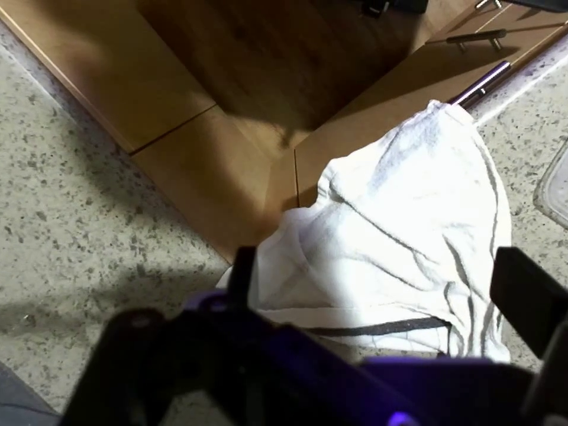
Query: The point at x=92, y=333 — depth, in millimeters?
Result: 483 millimeters
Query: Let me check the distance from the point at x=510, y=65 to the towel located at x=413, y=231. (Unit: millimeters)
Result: 218 millimeters
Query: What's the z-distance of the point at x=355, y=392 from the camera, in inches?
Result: 3.0 inches
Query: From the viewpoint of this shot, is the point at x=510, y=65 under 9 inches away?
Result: no
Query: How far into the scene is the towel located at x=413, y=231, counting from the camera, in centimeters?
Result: 43.7 centimeters
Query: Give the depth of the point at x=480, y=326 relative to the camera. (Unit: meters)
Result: 0.449 meters
